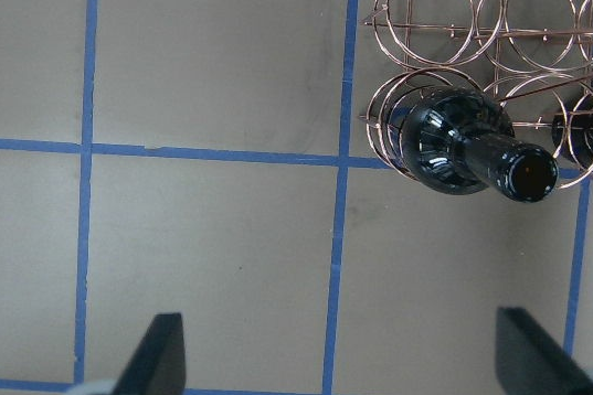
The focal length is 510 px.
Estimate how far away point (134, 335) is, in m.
0.502
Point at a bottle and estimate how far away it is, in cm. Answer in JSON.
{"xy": [454, 135], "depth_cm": 30.8}
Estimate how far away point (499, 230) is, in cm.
50.1
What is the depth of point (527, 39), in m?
0.488
